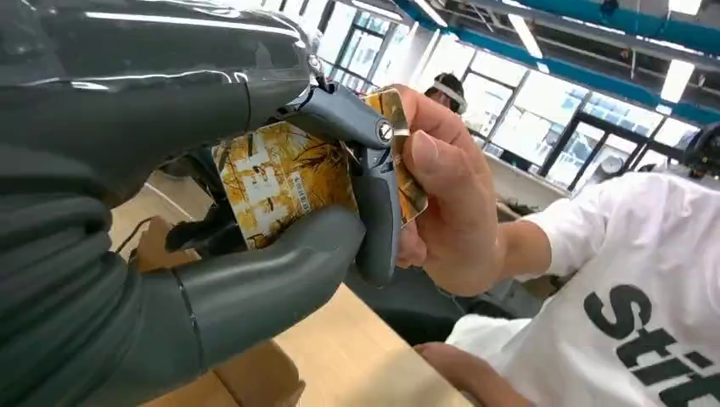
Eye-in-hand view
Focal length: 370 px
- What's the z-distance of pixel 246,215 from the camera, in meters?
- Its depth is about 0.119 meters.
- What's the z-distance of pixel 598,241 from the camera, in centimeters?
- About 44.5 centimeters from the camera.
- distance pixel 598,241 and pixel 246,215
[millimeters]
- Roughly 462 millimeters in a straight line.
